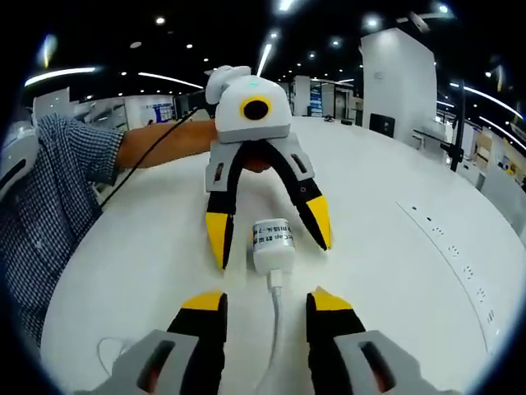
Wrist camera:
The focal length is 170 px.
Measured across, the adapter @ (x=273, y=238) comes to 3.4 centimetres.
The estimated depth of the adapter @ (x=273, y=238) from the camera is 14.0 centimetres.
